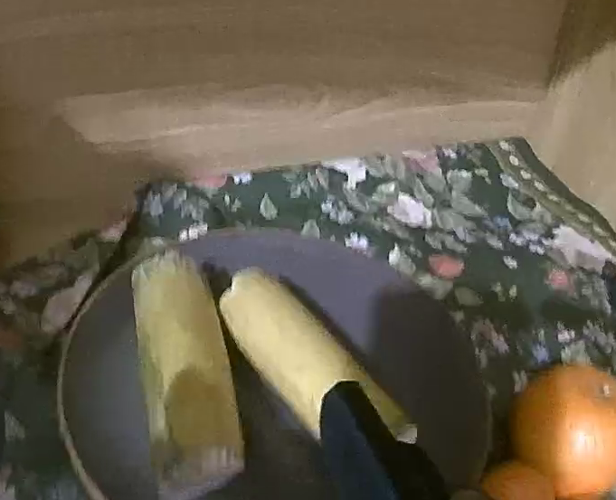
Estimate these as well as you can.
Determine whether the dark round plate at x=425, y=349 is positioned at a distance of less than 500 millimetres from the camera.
Yes

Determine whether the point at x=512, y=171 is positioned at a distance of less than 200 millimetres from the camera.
No

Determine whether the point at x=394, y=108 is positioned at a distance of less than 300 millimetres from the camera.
No

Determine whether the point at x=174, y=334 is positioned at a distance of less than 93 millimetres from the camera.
No

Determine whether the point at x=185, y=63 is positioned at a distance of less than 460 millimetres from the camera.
Yes

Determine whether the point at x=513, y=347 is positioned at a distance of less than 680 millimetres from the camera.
Yes

